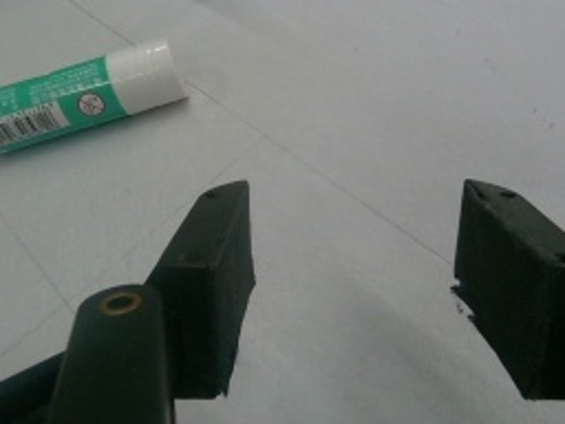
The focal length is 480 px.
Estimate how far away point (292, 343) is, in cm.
14.3
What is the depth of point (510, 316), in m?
0.081
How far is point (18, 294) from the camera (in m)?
0.162
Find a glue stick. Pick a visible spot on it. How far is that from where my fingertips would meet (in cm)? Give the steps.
Where the fingertips would meet: at (350, 219), depth: about 11.2 cm
Glue stick: at (126, 82), depth: about 18.8 cm
Forward = object depth - fingertip depth = 18.8 - 11.2 = 7.6 cm
Right of the fingertips: about -8.2 cm
Down from the fingertips: about -4.9 cm
Distance = sqrt(forward^2 + right^2 + down^2) = sqrt(7.6^2 + (-8.2)^2 + (-4.9)^2) = 12.2 cm
